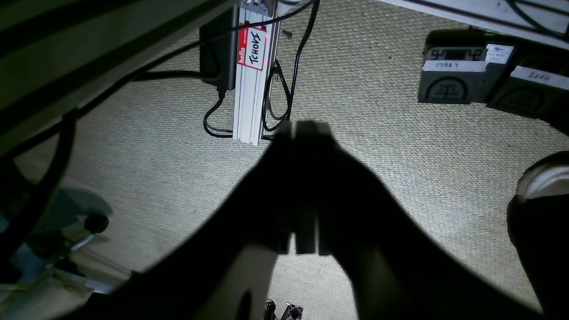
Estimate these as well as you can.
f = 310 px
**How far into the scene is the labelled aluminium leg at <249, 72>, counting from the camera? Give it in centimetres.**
61.1 cm

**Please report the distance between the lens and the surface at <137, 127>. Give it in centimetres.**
88.8 cm

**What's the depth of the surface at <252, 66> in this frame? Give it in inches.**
23.7 in

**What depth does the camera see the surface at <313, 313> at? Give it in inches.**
51.6 in

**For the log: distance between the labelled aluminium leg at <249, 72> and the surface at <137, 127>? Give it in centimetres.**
44.2 cm

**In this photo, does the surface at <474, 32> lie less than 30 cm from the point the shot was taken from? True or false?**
False

